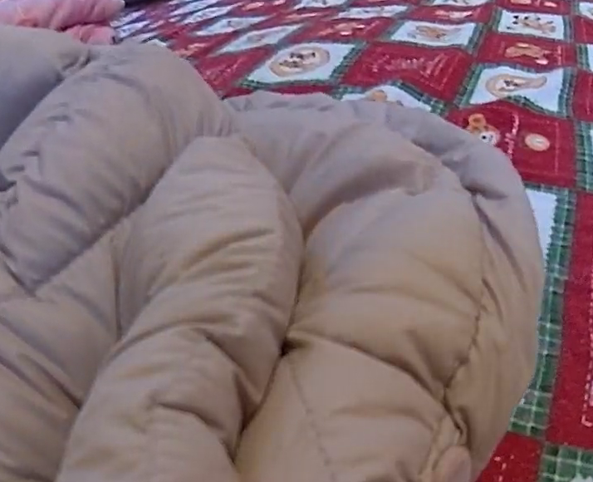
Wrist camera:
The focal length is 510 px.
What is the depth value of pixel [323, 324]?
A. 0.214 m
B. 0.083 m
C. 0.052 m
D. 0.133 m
B
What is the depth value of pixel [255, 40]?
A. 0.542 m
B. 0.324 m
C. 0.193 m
A
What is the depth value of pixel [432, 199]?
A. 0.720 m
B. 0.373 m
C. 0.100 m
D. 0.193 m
C
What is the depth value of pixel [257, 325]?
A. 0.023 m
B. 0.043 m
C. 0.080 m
C
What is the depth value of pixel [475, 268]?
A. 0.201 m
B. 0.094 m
B
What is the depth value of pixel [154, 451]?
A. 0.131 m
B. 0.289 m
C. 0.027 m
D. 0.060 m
D
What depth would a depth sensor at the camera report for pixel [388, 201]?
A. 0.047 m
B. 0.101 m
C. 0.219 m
B
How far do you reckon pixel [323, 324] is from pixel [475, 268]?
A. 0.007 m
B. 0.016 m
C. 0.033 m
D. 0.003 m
C
